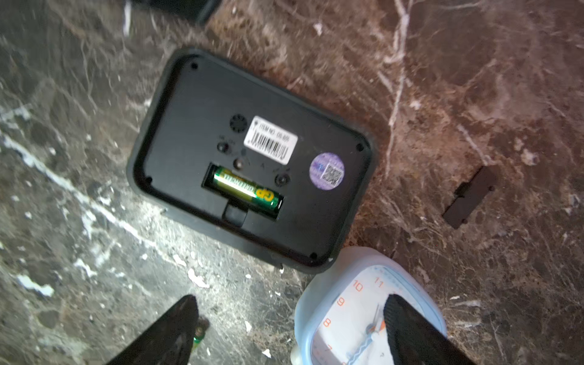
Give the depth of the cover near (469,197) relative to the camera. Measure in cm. Approx. 17.7 centimetres.
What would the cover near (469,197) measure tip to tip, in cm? Approx. 6.4 centimetres.
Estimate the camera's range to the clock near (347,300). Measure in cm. Approx. 14.4 centimetres.
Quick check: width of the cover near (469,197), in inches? Approx. 0.9 inches.
